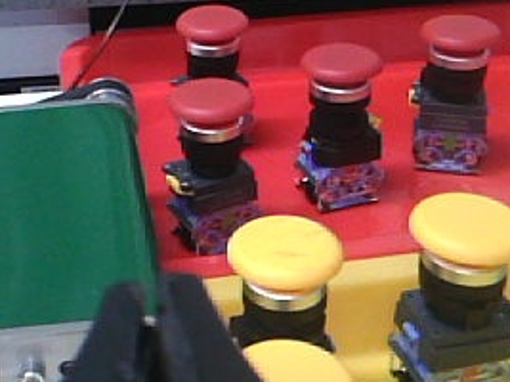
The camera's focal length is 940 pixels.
If x-coordinates increased from the right edge toward the left edge, would the red button at (203, 102) have a lower x-coordinate than the yellow button at (467, 230)?
no
From the viewpoint of someone looking out from the camera, is the yellow button at (467, 230) on their left or right?
right
If you swept your eyes down from the top edge of the picture, which of the red button at (203, 102) or the yellow button at (467, 230) would you come to first?
the red button
If this photo were turned upside down, which would then appear higher in it: the red button at (203, 102) or the yellow button at (467, 230)?
the yellow button
